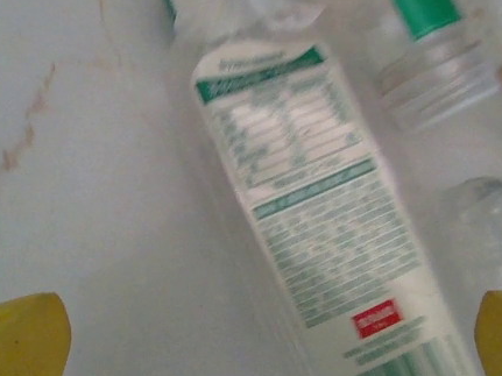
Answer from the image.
How far laterally do the gripper fingers have to travel to be aligned with the red label, in centimeters? Digits only. Positive means right.
=> 3.0
How far laterally do the gripper fingers have to travel to be aligned with the bottle @ x=308, y=199, in centimeters? Digits only. Positive means right.
=> 1.0
How far forward until the jaws are level with the red label, in centimeters? Digits only.
=> 1.9
